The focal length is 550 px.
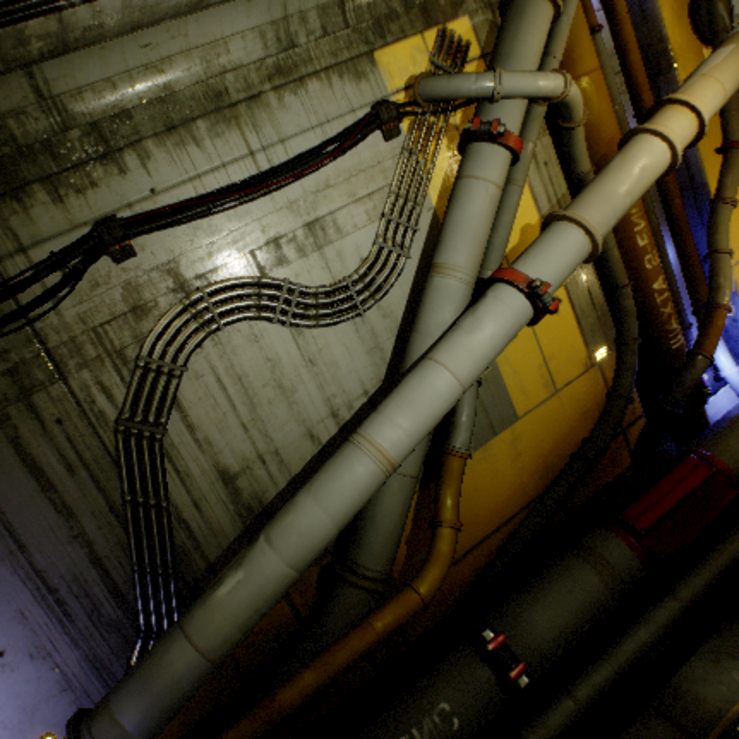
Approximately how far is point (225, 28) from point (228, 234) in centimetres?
183

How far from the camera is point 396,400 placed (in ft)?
16.0

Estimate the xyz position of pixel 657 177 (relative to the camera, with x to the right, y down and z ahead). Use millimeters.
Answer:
(2994, -2032, 5890)

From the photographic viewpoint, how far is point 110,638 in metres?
5.05

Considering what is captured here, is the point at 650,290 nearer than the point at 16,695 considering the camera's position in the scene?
No

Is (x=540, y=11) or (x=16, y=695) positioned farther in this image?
(x=540, y=11)

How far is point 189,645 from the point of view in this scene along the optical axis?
4.19 meters

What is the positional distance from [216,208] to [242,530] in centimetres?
316

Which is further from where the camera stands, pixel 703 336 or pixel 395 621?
pixel 703 336

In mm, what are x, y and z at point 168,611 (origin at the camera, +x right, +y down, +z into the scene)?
(-1908, 2265, 5179)

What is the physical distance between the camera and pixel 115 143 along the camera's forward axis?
4.56 meters

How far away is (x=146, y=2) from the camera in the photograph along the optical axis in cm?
381

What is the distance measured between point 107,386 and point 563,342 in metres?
5.33

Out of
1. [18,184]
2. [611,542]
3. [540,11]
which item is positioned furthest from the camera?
[611,542]

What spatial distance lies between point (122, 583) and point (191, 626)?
120cm

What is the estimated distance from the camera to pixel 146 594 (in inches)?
203

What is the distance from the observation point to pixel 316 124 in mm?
5353

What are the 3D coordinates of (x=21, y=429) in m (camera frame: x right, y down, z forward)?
(-2.98, 0.51, 4.51)

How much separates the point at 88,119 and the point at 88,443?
2829 mm

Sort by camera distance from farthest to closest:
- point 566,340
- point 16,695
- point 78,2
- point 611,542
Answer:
1. point 566,340
2. point 611,542
3. point 16,695
4. point 78,2

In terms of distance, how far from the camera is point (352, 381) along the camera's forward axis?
585 cm

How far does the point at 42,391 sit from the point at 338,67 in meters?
4.19

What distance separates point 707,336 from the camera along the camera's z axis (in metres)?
7.34
